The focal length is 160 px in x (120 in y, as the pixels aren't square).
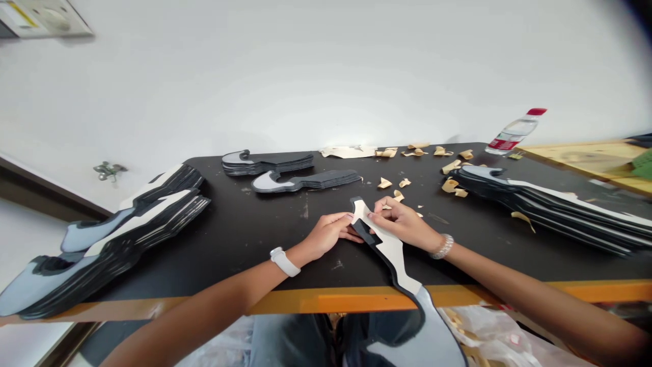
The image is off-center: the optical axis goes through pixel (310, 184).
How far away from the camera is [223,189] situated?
1.582ft

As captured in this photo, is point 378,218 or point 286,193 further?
point 286,193

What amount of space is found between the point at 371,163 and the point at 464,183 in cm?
25.8

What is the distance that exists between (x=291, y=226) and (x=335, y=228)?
123 millimetres

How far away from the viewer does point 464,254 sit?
22.3cm

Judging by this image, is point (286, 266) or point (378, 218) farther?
point (378, 218)

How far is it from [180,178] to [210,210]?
14.7 cm

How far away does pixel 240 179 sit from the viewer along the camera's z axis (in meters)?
0.529

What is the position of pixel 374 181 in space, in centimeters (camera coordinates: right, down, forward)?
(18.5, -1.0, 47.0)

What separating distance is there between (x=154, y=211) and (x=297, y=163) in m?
0.380

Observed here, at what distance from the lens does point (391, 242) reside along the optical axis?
10.14 inches

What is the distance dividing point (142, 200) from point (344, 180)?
482 mm

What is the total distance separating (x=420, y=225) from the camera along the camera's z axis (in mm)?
253

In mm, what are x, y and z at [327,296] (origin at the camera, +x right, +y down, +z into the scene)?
(24, 212, 230)

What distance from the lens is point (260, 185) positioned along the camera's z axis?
1.434 feet

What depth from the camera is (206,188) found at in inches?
20.67

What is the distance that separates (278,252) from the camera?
0.240m

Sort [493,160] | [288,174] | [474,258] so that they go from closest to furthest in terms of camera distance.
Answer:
[474,258], [288,174], [493,160]

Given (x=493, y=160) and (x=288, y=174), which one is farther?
(x=493, y=160)

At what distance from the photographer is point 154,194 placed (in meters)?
0.375

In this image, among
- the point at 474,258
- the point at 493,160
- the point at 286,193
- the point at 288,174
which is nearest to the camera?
the point at 474,258

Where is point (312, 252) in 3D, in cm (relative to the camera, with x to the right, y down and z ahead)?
(0.4, 13.6, 24.3)

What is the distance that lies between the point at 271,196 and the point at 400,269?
33.0 cm
